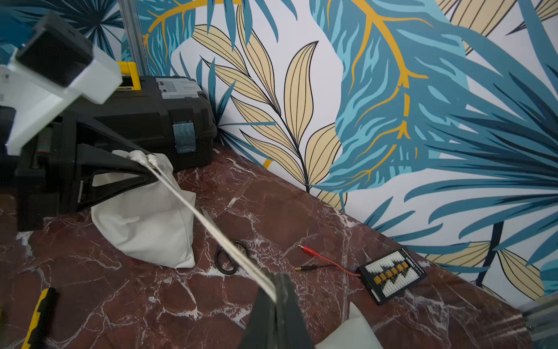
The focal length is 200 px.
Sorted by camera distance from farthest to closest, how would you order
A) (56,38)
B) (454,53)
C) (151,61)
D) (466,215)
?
1. (151,61)
2. (466,215)
3. (454,53)
4. (56,38)

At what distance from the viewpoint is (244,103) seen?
561 millimetres

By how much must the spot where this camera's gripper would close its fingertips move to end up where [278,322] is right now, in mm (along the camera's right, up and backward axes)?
(1, 2, 28)

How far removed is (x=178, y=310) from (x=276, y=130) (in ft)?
1.39

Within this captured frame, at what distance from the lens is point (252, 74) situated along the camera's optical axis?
1.675ft

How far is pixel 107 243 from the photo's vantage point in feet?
1.22

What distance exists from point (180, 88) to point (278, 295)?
54.0cm

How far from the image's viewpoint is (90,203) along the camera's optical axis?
0.20 meters

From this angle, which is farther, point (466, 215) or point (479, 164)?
point (466, 215)

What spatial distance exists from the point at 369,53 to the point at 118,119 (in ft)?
1.70

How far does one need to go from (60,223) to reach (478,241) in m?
0.87

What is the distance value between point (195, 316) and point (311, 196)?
0.38 m

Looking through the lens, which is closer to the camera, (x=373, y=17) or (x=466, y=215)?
(x=373, y=17)

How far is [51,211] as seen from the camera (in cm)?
16.7

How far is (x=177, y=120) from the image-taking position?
0.47m

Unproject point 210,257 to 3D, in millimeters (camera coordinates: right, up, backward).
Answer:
(-127, -160, -389)

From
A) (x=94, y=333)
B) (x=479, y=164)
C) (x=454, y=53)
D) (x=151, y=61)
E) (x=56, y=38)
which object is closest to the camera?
(x=56, y=38)

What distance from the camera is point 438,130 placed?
14.77 inches

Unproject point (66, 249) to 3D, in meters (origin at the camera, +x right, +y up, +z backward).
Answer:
(-0.376, -0.133, -0.353)

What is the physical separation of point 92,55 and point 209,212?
37.1cm

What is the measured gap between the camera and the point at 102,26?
0.56 m

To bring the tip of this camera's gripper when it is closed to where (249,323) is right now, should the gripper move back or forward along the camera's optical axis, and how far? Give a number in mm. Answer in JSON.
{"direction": "back", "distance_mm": 30}

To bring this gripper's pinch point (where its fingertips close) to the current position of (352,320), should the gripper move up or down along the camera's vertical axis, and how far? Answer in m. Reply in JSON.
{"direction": "down", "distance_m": 0.162}

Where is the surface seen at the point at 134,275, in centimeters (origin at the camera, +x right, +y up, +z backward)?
(-24.6, -17.0, -34.4)

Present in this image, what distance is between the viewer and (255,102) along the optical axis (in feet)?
1.79

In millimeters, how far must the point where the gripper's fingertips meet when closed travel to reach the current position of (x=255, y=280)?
313
